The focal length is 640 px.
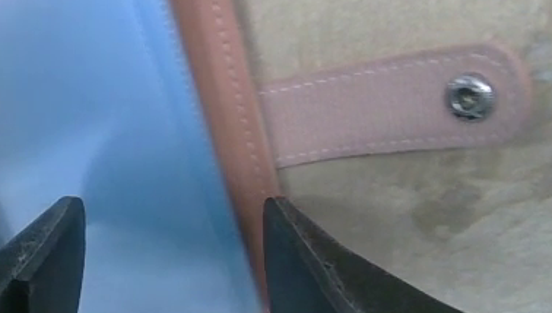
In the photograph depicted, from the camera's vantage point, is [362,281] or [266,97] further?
[266,97]

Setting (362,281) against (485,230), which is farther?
(485,230)

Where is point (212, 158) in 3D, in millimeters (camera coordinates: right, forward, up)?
(-15, 148, -1)

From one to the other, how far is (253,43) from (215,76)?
0.012 m

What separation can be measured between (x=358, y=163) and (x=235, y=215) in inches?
1.27

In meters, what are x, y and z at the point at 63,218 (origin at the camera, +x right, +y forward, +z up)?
(-0.042, 0.122, -0.012)

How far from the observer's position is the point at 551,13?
141mm

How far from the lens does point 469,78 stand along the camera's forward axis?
14.5cm

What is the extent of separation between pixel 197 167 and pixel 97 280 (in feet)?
0.150

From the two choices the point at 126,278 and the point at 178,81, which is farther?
the point at 126,278

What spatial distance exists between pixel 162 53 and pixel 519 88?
7.7 cm

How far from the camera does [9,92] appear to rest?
147 mm

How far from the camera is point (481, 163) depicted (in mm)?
152

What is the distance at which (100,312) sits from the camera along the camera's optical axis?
169mm

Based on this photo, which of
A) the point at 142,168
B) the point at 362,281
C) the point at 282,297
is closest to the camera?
the point at 362,281

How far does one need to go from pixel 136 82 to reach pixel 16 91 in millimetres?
32

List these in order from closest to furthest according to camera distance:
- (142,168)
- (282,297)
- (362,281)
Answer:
(362,281)
(282,297)
(142,168)

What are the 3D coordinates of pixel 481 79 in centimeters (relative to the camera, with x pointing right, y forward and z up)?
(4.4, 14.5, 1.7)

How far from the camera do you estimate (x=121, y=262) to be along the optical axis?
0.161 meters

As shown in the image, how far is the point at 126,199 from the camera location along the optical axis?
15.4cm

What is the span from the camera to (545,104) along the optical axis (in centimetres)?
14.7

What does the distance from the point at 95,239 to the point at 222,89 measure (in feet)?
0.168

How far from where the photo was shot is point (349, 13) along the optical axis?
0.474ft
